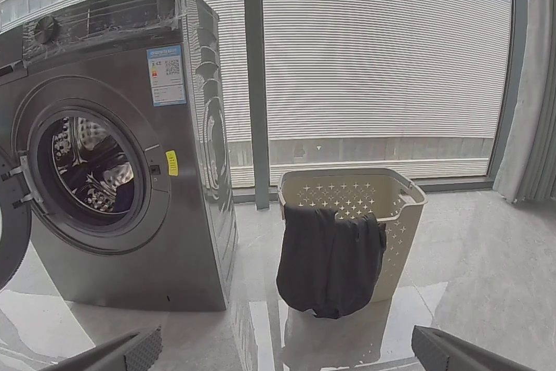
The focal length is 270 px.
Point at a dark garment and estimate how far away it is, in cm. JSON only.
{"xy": [329, 258], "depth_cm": 61.1}
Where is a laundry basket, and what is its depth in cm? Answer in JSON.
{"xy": [394, 193], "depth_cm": 80.6}
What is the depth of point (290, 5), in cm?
105.9
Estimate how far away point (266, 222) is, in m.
1.214
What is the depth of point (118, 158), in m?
0.638
